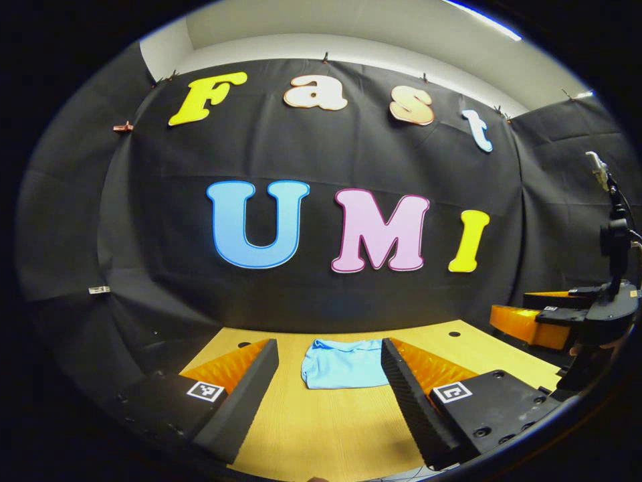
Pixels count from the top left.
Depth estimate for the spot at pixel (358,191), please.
Approximately 67.0 cm.
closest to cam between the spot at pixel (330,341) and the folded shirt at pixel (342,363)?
The folded shirt at pixel (342,363).
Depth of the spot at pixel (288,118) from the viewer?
Approximately 64.0 cm.
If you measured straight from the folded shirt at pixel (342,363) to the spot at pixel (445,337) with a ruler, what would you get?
Approximately 44.6 cm.
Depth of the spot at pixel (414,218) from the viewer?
Approximately 69.5 cm.
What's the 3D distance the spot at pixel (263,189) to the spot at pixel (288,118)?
Approximately 31.1 cm.
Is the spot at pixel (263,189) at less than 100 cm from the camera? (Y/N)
Y.
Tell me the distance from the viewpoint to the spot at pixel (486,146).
Approximately 67.3 cm.
